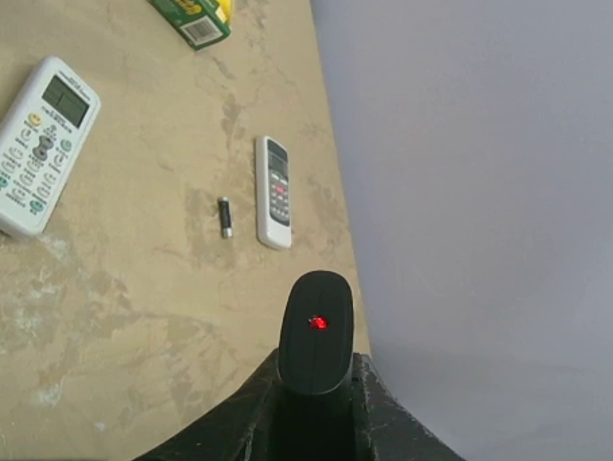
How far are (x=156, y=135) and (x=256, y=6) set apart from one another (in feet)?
1.033

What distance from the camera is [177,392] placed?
1.467ft

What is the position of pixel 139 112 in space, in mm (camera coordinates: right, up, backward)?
(-146, 103, -482)

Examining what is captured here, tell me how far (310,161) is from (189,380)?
1.316 ft

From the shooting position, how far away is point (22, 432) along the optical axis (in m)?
0.327

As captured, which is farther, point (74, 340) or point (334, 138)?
point (334, 138)

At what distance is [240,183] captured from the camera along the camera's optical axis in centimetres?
59.8

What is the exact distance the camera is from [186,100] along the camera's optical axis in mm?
545

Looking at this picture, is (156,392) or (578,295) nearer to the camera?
(156,392)

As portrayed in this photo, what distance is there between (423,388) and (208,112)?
535mm

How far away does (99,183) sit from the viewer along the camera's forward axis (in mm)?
425

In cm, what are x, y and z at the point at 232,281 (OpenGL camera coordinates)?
(-7.5, -5.3, -54.8)

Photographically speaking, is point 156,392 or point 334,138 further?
point 334,138

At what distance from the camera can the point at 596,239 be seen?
27.97 inches

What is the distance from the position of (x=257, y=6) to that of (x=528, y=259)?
1.702 ft

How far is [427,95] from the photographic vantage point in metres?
0.841

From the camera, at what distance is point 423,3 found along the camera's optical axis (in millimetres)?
854

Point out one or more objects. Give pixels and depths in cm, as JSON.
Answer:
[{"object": "small screen", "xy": [66, 101], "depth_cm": 38.9}]
